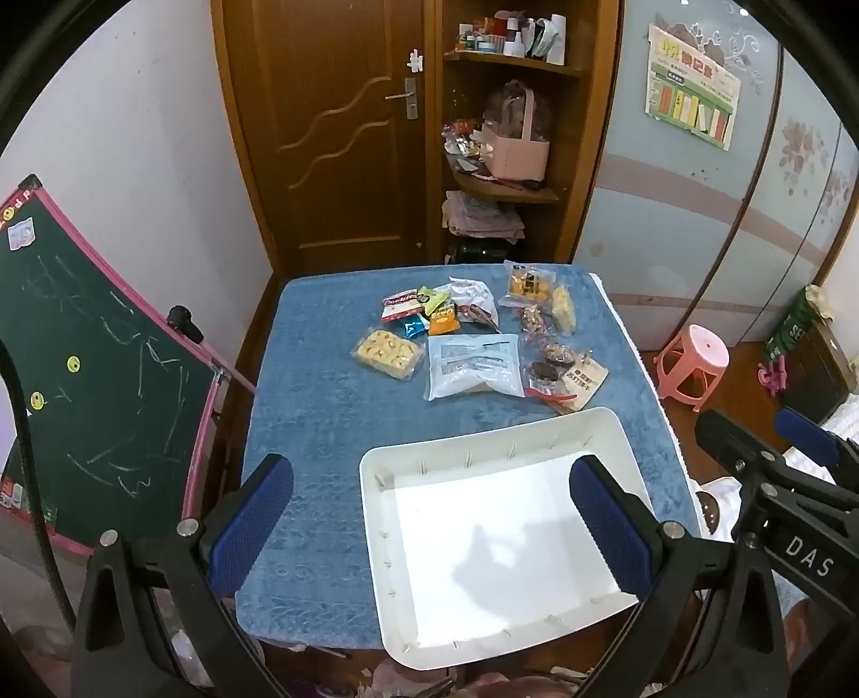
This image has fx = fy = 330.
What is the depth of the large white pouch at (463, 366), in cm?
49.0
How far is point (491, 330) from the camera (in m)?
0.56
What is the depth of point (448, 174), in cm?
129.0
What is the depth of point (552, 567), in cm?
32.8
